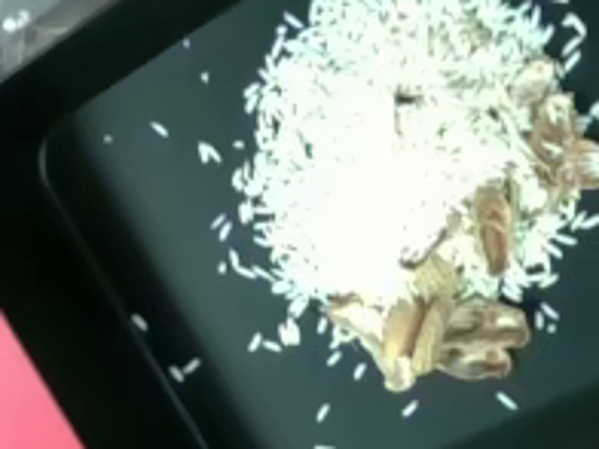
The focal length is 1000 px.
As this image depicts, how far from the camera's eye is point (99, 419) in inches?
11.88

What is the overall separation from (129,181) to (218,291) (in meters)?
0.044

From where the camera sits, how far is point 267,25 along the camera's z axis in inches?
11.44

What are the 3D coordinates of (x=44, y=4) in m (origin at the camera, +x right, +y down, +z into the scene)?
(-0.074, -0.064, 0.300)

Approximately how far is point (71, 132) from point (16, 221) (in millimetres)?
32

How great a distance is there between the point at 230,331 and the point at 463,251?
0.266ft

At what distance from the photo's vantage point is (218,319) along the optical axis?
1.036 feet

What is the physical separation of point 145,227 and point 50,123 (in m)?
0.043

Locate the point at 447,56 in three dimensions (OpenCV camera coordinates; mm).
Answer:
(41, -46, 270)

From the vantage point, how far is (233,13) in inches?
11.53

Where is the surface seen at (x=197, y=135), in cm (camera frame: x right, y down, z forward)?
(-3.0, -2.6, 30.5)

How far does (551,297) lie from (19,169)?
0.168 m

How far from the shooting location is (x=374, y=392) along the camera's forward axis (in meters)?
0.304

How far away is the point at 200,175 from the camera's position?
12.10 inches

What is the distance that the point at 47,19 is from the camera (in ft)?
1.005

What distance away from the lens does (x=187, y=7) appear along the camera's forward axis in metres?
0.282

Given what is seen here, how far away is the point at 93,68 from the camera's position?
0.964ft
